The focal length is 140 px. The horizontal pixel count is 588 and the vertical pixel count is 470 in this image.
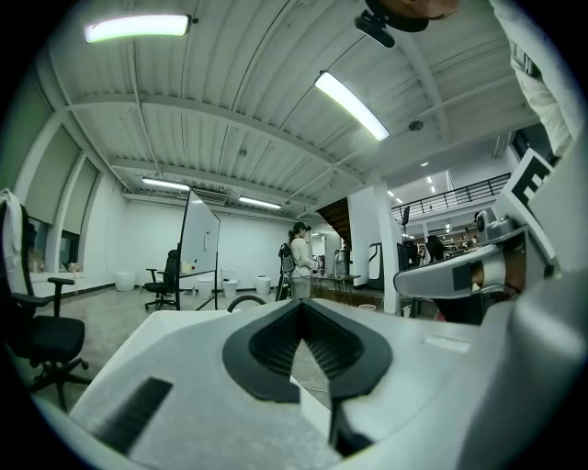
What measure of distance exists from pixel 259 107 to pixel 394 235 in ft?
9.81

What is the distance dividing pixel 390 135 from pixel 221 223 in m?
4.65

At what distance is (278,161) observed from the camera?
2488 millimetres

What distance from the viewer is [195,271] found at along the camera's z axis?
1.33 m

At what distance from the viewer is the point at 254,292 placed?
3855 mm

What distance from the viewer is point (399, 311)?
6.543 feet

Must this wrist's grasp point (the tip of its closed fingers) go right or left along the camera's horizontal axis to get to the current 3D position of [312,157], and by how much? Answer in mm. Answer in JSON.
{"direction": "right", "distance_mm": 224}

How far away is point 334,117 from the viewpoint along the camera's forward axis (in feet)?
5.07

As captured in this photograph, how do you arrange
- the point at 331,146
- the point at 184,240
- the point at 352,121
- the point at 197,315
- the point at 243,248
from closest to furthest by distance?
the point at 197,315
the point at 184,240
the point at 352,121
the point at 331,146
the point at 243,248

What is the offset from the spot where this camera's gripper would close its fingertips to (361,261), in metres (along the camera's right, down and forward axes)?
(1.473, 0.601, 2.980)

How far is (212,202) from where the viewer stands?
11.271 feet

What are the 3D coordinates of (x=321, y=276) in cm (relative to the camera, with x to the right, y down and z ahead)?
(40.4, 78.6, 243.8)

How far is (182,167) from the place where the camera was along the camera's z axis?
7.490ft

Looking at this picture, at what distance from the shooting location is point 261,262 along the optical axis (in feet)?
14.59

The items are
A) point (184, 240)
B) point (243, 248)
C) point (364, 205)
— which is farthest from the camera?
point (243, 248)

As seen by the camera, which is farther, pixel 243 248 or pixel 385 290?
pixel 243 248

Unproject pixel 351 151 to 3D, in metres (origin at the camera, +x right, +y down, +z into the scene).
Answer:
(0.936, -1.474, 2.179)

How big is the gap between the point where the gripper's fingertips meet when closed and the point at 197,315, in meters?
1.28

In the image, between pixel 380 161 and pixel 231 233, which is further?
pixel 231 233

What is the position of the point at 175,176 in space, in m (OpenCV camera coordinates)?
(-2.892, -1.333, 2.482)

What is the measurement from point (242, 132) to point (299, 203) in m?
2.40

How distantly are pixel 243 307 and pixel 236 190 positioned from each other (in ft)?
9.43

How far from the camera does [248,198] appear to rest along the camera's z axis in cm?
326.4

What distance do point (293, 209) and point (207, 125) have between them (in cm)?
357.4

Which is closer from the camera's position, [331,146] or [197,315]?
[197,315]

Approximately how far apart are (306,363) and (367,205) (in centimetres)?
365.3

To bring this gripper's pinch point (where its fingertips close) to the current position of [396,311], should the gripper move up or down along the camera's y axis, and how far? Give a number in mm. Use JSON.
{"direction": "down", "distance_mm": 1336}
